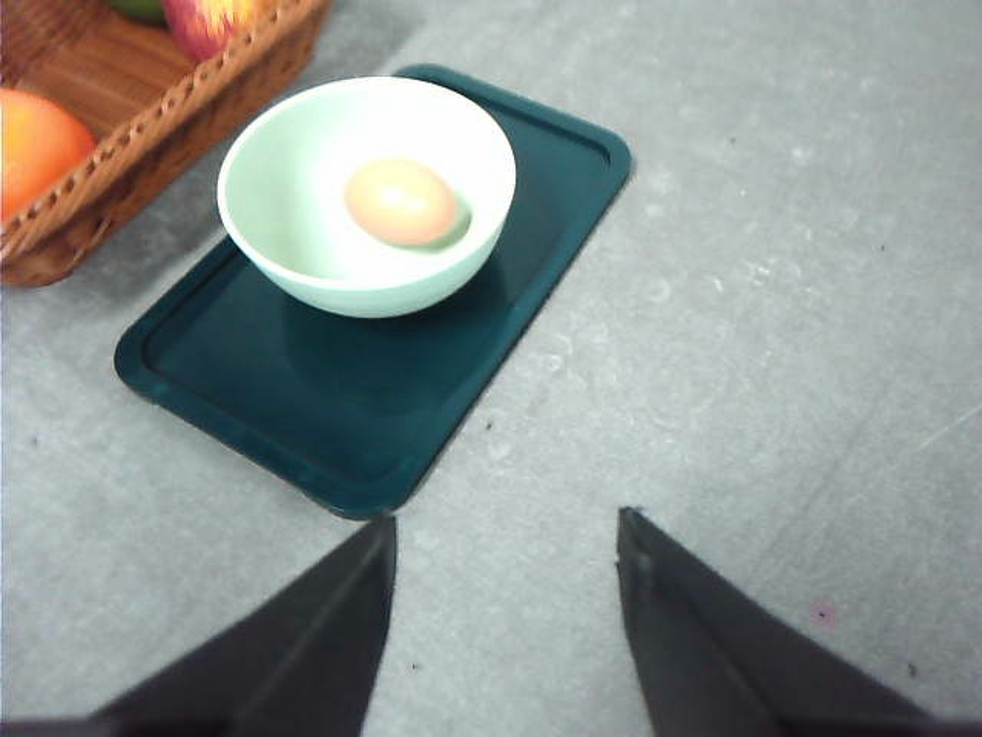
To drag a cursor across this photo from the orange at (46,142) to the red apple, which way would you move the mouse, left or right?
right
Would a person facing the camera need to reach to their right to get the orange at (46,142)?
yes
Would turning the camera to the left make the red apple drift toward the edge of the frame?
no
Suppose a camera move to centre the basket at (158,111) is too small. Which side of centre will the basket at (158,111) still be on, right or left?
left
